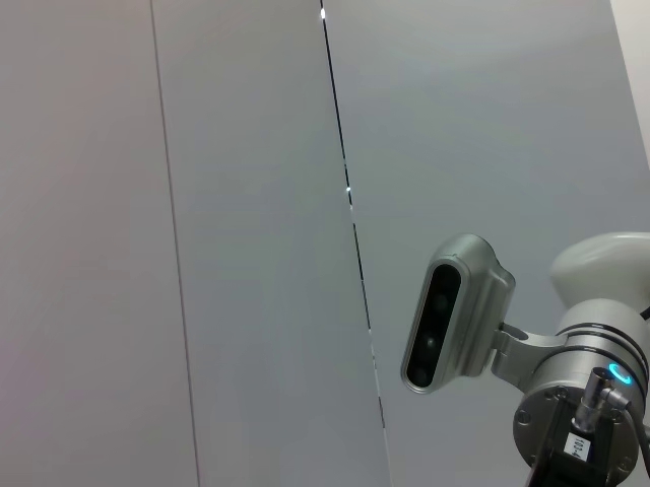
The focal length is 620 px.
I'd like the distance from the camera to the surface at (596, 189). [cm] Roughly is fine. Roughly 80 cm.
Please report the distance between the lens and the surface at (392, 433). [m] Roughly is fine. Roughly 0.91 m.
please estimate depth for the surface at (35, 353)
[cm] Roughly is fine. Roughly 46 cm.
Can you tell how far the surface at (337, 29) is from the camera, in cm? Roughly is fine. Roughly 93 cm.
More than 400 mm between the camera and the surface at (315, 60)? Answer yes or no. Yes.
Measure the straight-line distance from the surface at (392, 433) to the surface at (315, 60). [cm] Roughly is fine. Roughly 56 cm.
